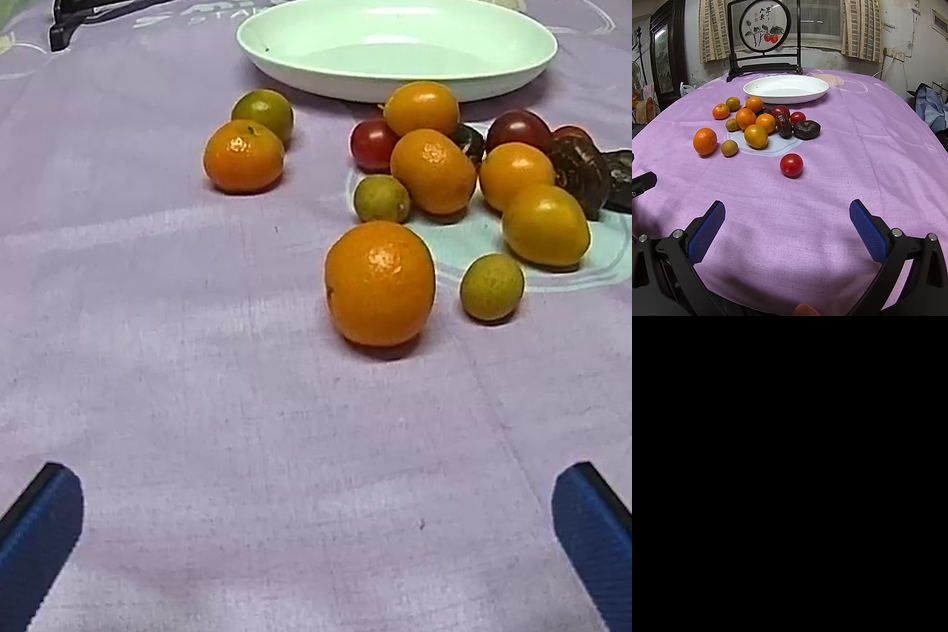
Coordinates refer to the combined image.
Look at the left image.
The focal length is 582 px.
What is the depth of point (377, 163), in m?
0.314
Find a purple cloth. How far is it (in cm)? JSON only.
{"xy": [126, 362], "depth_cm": 22.1}
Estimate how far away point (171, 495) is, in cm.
17.6
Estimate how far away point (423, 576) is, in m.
0.150
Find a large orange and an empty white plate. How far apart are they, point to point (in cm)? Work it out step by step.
Large orange: pixel (379, 283), depth ≈ 20.0 cm
Empty white plate: pixel (395, 42), depth ≈ 47.8 cm
Difference across the image ≈ 22.9 cm
Depth difference = 47.8 - 20.0 = 27.8 cm
Straight-line distance = sqrt(difference across the image^2 + depth difference^2) = sqrt(22.9^2 + 27.8^2) = 36.0 cm
